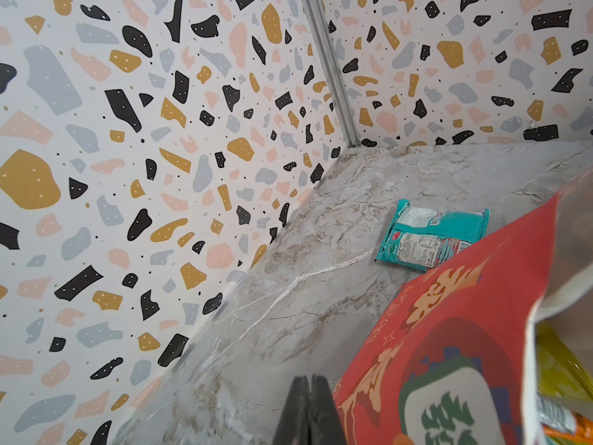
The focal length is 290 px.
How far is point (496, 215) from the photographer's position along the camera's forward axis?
451mm

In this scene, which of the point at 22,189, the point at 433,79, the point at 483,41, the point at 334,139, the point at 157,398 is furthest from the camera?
the point at 334,139

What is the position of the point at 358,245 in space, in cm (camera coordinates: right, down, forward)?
(11.7, 4.1, 52.7)

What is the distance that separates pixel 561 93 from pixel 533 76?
55 millimetres

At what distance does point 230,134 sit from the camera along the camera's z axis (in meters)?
0.57

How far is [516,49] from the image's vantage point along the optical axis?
49.1cm

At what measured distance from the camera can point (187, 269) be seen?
536 mm

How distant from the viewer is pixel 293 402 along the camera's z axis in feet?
0.26

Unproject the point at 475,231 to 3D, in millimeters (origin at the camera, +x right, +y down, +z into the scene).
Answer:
(270, 13, 416)

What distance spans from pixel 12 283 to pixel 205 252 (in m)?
0.26

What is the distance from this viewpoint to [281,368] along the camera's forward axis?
1.370 ft

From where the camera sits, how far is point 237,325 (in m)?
0.51

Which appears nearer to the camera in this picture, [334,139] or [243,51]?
[243,51]

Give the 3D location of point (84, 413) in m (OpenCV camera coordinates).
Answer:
(-0.315, 0.266, 0.443)

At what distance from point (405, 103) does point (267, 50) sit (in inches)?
13.11

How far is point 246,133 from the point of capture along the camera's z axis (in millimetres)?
591

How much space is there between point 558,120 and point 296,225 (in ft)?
1.78

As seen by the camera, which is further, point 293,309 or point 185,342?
point 185,342

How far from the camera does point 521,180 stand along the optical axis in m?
0.47

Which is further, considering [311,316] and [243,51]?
[243,51]

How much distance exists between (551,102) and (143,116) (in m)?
0.70

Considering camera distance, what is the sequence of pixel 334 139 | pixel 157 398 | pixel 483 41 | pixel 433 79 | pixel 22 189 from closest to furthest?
1. pixel 22 189
2. pixel 157 398
3. pixel 483 41
4. pixel 433 79
5. pixel 334 139

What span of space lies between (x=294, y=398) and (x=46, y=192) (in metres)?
0.45
